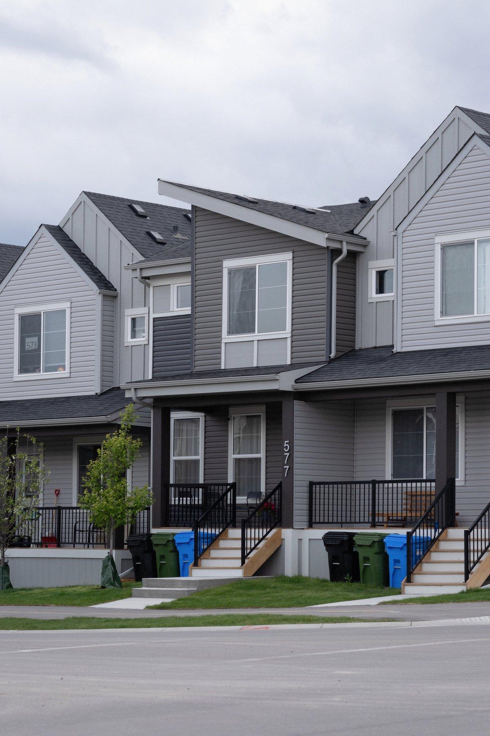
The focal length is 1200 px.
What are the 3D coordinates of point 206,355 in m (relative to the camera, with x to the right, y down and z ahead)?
(-0.88, -0.29, 27.56)

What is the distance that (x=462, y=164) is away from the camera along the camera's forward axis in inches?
952

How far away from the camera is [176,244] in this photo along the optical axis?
105ft

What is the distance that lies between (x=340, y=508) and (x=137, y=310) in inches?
336

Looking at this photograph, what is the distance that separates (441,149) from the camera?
2609cm

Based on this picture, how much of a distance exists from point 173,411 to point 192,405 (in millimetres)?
2706

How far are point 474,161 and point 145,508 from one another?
9.83 m

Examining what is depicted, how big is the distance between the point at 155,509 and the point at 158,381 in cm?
281

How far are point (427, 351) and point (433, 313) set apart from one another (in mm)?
769

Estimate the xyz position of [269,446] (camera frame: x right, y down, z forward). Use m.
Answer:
(0.55, 1.75, 26.76)

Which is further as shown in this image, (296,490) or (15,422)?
(15,422)

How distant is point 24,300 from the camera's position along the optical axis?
106 ft

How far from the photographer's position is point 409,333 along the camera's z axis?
24.7m

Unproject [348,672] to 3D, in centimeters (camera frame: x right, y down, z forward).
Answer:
(95, 276, 1086)

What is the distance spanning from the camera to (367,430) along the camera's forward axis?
25753mm

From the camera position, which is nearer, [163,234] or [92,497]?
[92,497]

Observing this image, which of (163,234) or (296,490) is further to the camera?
(163,234)

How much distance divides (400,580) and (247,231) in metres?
9.05

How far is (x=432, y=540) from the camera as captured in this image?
21.8 meters

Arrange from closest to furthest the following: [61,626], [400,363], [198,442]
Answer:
[61,626], [400,363], [198,442]

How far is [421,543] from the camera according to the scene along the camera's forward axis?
21948 mm

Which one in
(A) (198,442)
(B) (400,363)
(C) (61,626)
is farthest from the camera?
(A) (198,442)

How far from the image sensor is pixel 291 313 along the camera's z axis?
26120 mm
